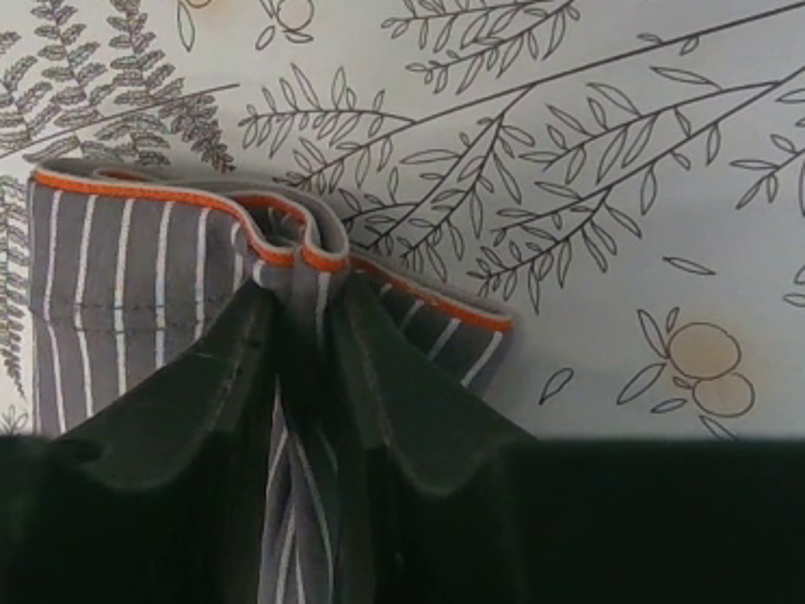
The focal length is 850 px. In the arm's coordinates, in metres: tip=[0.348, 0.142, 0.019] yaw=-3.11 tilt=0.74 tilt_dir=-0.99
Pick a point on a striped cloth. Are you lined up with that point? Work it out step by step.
Striped cloth: pixel (141, 260)
Going straight down, the gripper lands at: (324, 278)
Gap right in the picture ~ -0.035 m
Gap up in the picture ~ 0.000 m
Picture right, in the arm's axes = (cos(yaw), sin(yaw)) = (cos(-3.11), sin(-3.11)) = (-1.000, -0.032)
Picture up, in the arm's axes = (-sin(yaw), cos(yaw)) = (0.032, -1.000)
Move = gap right * picture right + gap up * picture up = -0.035 * (-1.000, -0.032) + 0.000 * (0.032, -1.000) = (0.035, 0.001) m
New position = tip + move = (0.348, 0.142) + (0.035, 0.001) = (0.383, 0.143) m
Length of the move = sqrt(0.035**2 + 0.001**2) = 0.035 m
Lined up (within 0.02 m)? 0.035 >= 0.02, so no
